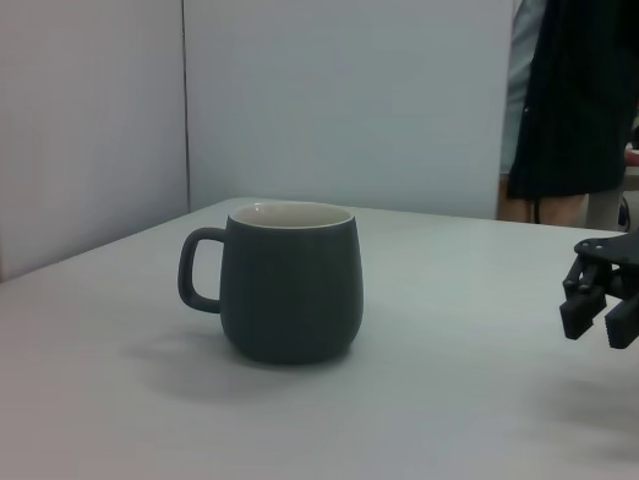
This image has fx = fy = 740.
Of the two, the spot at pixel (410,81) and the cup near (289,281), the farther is the spot at pixel (410,81).
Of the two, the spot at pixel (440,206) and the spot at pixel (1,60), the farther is the spot at pixel (440,206).
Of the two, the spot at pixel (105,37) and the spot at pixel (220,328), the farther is the spot at pixel (105,37).
